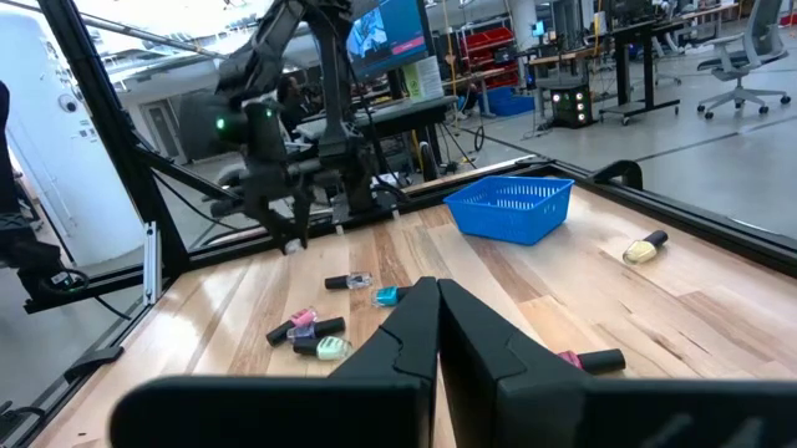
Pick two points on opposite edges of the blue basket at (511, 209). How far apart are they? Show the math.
Real span: about 16.0 cm
Opposite edges: (448, 207), (565, 212)
Span in pixels = sqrt((565 - 448)^2 + (212 - 207)^2) = 117 px
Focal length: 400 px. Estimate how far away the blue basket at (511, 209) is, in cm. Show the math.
Depth = focal length * real span / span in pixels = 400 * 16.0 / 117 = 54.7 cm
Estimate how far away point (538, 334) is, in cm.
36.3
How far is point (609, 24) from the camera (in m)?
3.77
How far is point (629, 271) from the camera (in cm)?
42.0
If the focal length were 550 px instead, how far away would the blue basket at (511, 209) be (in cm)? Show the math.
Depth = focal length * real span / span in pixels = 550 * 16.0 / 117 = 75.2 cm
